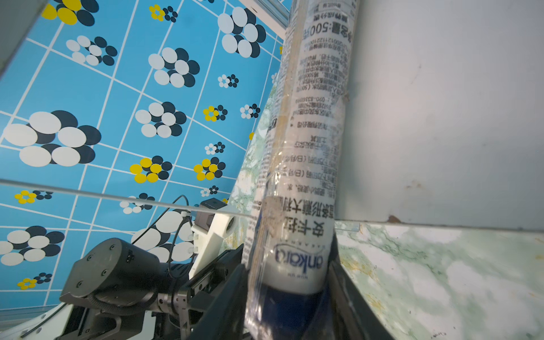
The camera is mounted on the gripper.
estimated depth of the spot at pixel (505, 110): 3in.
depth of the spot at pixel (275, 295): 3in.
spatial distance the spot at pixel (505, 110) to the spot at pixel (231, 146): 26in.
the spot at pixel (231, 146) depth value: 26in.
